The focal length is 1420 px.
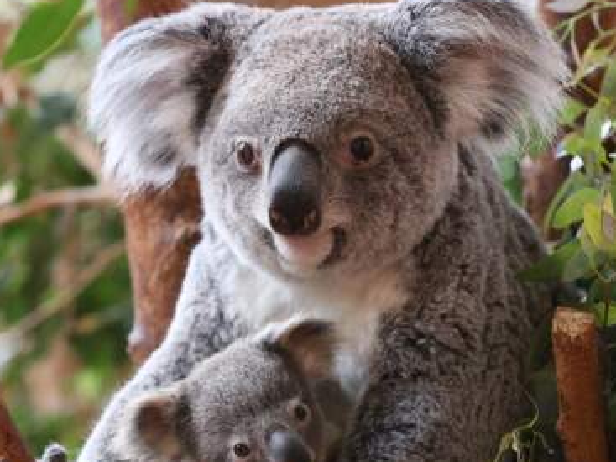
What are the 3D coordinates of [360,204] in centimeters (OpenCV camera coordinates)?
(9, -5, 258)

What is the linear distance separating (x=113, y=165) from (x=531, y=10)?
913 mm

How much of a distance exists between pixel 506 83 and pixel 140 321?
105cm

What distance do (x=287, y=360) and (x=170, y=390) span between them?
0.77 ft

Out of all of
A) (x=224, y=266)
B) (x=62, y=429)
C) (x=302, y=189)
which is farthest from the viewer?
(x=62, y=429)

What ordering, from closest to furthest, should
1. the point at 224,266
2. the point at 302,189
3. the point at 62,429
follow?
the point at 302,189 → the point at 224,266 → the point at 62,429

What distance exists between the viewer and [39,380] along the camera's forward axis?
6727 mm

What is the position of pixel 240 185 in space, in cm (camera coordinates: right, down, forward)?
(-13, -8, 266)

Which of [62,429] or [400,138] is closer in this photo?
[400,138]

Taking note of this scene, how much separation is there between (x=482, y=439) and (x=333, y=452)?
13.3 inches

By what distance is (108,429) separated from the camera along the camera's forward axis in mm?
2759

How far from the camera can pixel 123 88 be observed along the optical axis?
2.82 meters

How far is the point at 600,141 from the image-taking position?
252 centimetres

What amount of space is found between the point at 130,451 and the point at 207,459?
0.15m

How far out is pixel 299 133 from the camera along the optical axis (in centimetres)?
255

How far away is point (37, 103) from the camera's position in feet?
13.1

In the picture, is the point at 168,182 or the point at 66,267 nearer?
the point at 168,182

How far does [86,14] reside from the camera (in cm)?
365

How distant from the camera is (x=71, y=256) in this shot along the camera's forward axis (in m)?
4.32

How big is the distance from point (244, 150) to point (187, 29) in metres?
0.31

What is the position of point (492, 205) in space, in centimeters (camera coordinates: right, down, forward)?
(37, -5, 284)

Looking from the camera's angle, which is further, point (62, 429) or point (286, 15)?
point (62, 429)

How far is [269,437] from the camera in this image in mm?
2575
